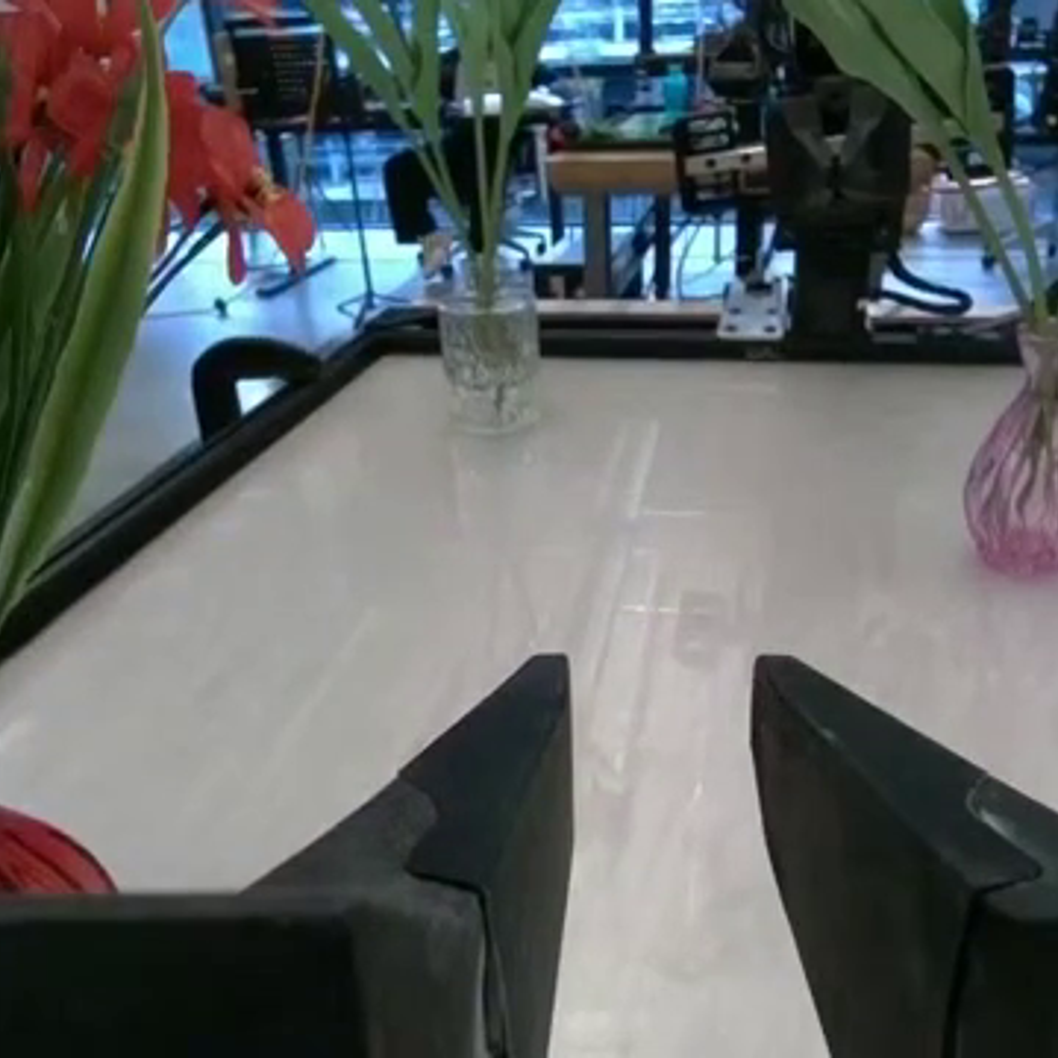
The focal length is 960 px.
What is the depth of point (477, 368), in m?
0.61
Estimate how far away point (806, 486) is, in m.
0.53
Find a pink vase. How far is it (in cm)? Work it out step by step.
Location: (1038, 471)
Endpoints: (1035, 336), (1035, 574)
Size in pixels = 574 − 336 = 238 px
Actual size ≈ 10.9 cm
Distance = focal length × actual size ÷ size in pixels = 960 × 10.9 ÷ 238 = 44.0 cm
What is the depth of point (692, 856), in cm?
30.0
